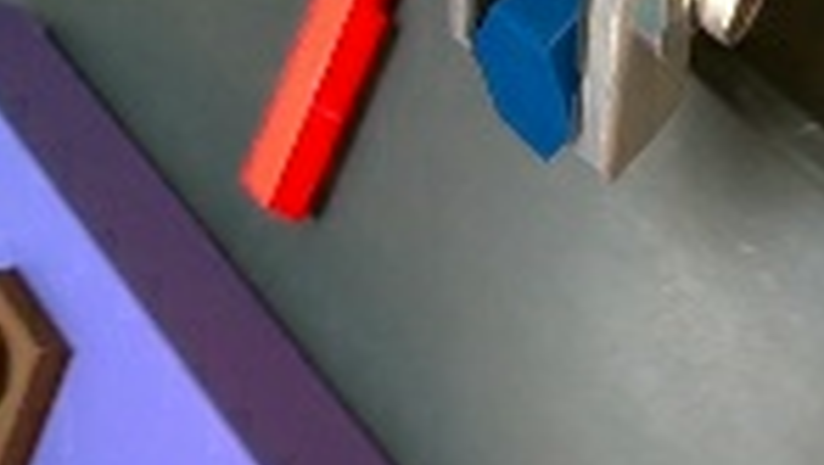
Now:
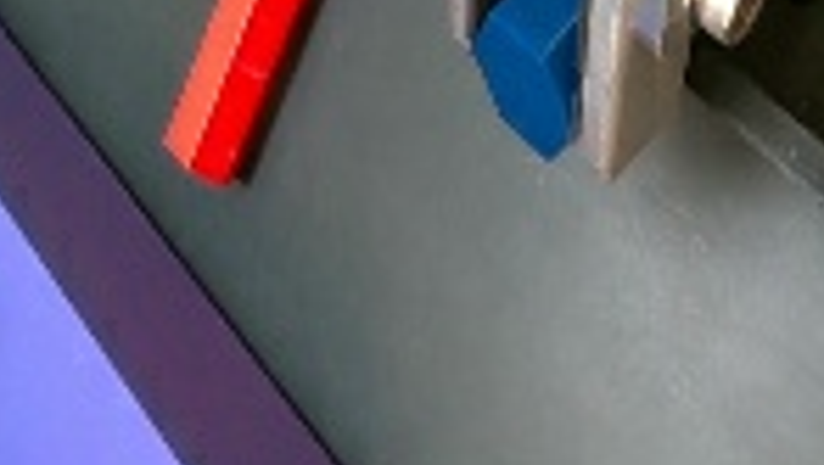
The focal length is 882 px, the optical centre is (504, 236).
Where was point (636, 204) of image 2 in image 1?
[705, 243]
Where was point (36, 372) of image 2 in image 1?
[129, 405]
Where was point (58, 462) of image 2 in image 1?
out of view
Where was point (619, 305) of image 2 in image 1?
[689, 339]
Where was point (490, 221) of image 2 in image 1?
[561, 257]
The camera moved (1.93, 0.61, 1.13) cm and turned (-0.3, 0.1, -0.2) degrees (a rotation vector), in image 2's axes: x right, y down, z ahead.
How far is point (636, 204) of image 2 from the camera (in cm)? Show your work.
In image 1: (705, 243)
Lens distortion: small
Corrected for the turn = (705, 243) rotated by (0.3, -0.1, 0.2) degrees = (703, 239)
Parallax in x = 703 - 636 = 67 px
Pixels from centre = 703 - 504 = 199 px
Depth = (focal length * move right - pixels from centre * move ahead) / parallax = (882 * 1.93 - 199 * 1.13) / 67 = (1702.26 - 224.87) / 67 = 1477.39 / 67 = 22.1 cm
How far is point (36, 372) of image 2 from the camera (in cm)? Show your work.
In image 1: (129, 405)
Lens distortion: small, but non-square pixels can throw off triangulation
Depth by eye ≈ 22.9 cm
